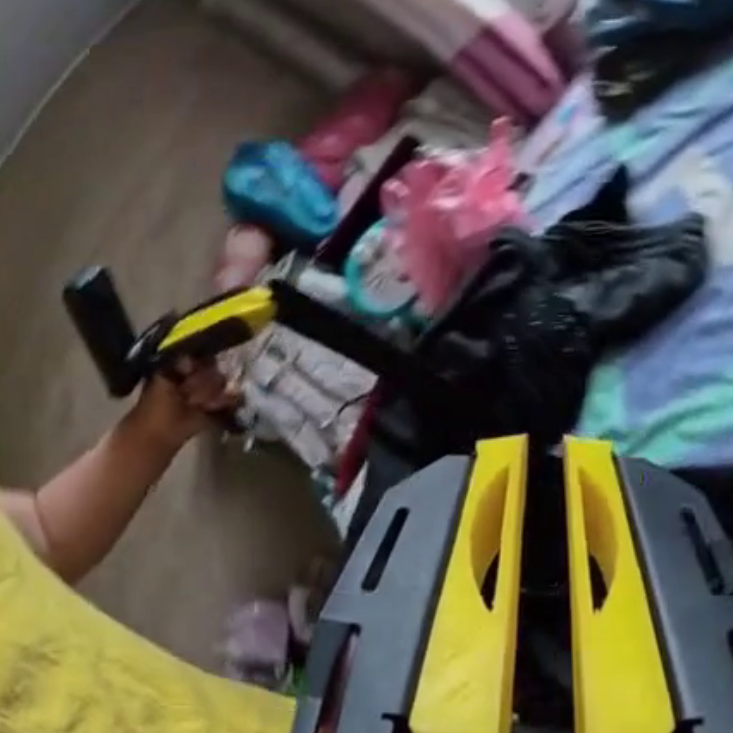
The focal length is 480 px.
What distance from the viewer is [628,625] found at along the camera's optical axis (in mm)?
59

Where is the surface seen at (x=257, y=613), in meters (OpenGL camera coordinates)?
(-0.625, -1.210, -2.311)

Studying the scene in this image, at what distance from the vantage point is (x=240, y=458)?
2415 mm

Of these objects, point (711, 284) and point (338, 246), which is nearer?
point (711, 284)

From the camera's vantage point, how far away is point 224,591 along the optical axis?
241.6 centimetres

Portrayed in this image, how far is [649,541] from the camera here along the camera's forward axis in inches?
2.83

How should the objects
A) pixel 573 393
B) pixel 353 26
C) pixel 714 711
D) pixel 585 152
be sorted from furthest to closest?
pixel 353 26 > pixel 585 152 > pixel 573 393 > pixel 714 711

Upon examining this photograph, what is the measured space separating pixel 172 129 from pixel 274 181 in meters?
0.957

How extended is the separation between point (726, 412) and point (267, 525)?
2.416 m

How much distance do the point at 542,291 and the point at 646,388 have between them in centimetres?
22.8

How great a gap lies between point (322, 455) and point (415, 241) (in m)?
0.589

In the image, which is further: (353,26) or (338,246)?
(353,26)

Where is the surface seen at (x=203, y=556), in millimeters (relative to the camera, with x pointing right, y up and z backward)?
(-897, -935, -2420)

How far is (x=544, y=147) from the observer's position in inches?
56.33

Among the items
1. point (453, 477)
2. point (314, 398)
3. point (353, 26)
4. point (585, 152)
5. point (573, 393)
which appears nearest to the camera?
point (453, 477)

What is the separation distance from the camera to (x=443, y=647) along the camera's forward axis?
6.6 cm

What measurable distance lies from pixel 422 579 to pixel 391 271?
1.370 m

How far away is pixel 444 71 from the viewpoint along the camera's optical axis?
6.802ft

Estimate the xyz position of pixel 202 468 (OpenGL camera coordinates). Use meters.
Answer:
(-0.852, -0.483, -2.438)

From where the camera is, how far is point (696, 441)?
304 mm

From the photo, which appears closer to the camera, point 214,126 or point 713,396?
point 713,396

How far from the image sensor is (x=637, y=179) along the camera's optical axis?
26.20 inches

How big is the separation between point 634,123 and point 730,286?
63.8cm
